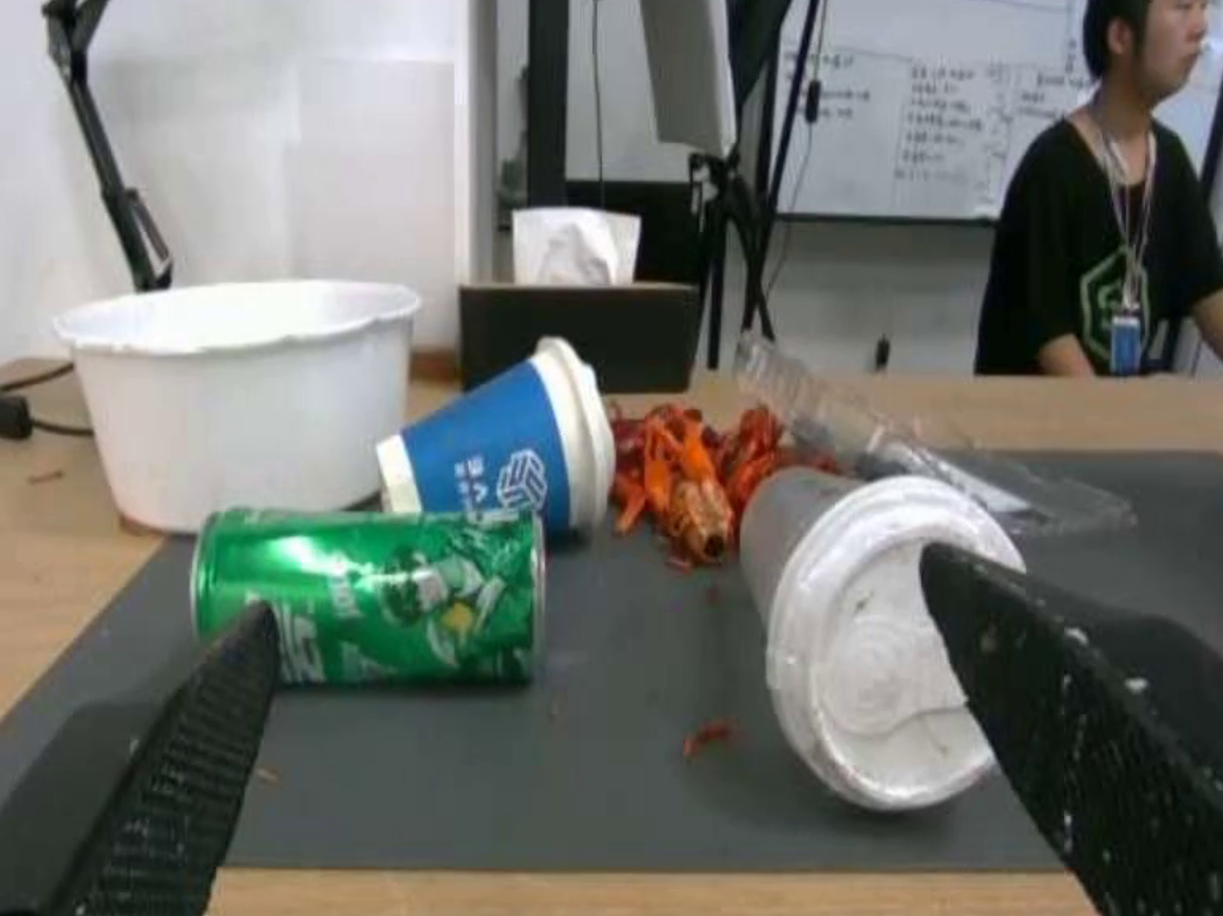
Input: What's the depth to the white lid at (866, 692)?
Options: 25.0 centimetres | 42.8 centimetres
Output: 25.0 centimetres
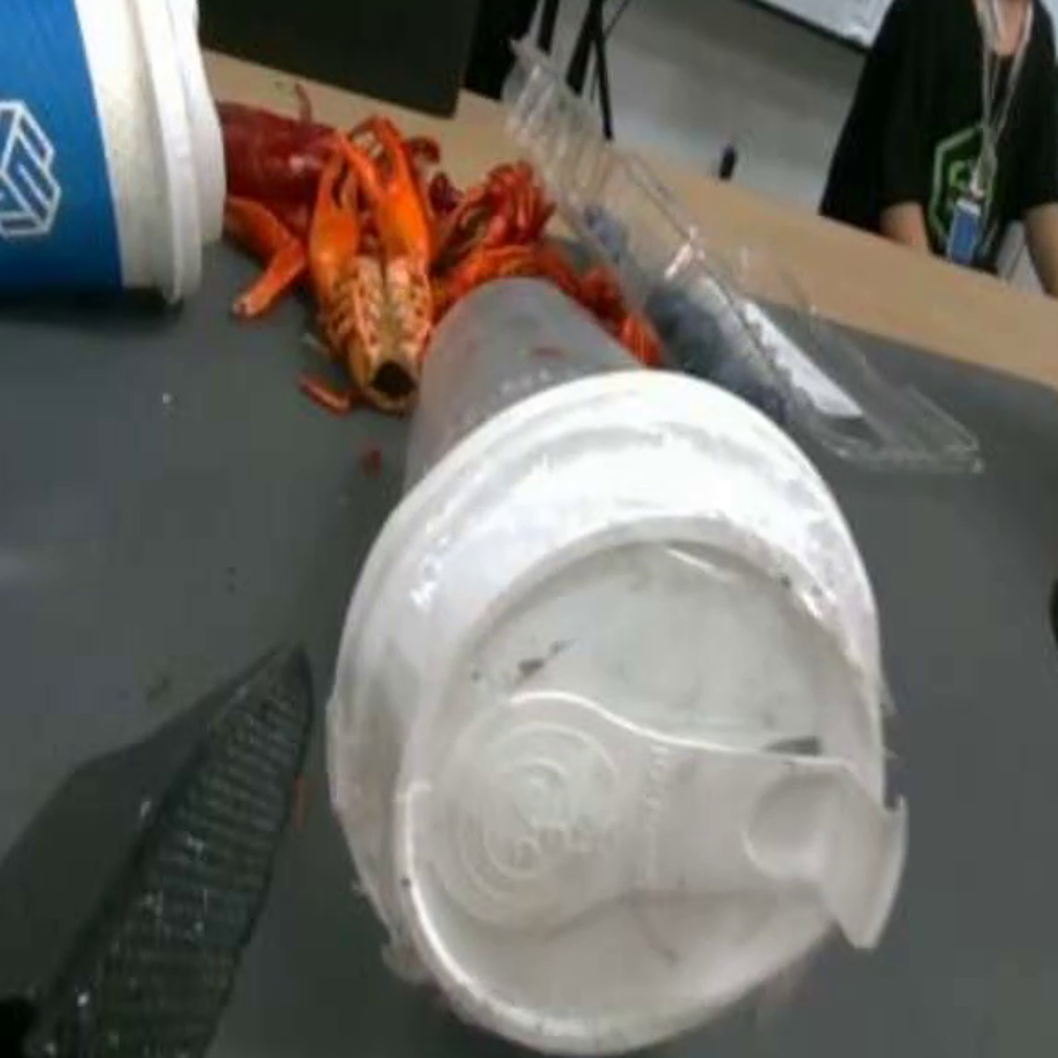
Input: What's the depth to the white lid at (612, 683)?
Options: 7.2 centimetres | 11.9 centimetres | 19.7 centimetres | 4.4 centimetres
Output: 11.9 centimetres
